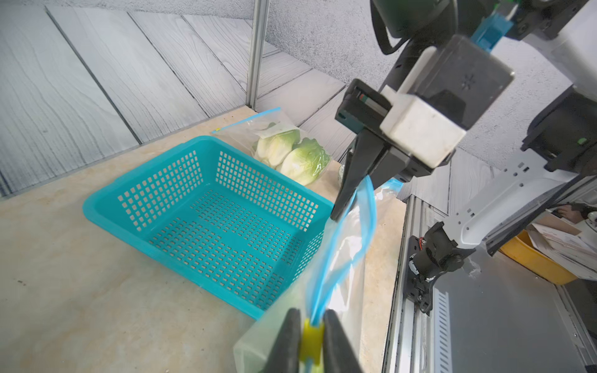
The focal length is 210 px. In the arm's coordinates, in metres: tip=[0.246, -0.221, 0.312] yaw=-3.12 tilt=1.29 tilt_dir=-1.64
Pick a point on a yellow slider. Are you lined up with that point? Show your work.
Yellow slider: pixel (311, 334)
Where the gripper would land if lowered straight down: (306, 315)
Offset right in the image: about 0.000 m
Offset up in the image: about -0.009 m
Image right, in the arm's axes = (cos(yaw), sin(yaw)) = (cos(-3.12), sin(-3.12)) = (-1.000, -0.022)
Image up, in the arm's axes = (-sin(yaw), cos(yaw)) = (0.022, -1.000)
Move = offset right * image right + offset up * image up = 0.000 * (-1.000, -0.022) + (-0.009) * (0.022, -1.000) = (0.000, 0.009) m
Target = tip + move = (0.246, -0.221) + (0.000, 0.009) = (0.246, -0.212) m
Length of the move = sqrt(0.000^2 + 0.009^2) = 0.009 m
Lined up (within 0.02 m)? 0.009 < 0.02, so yes
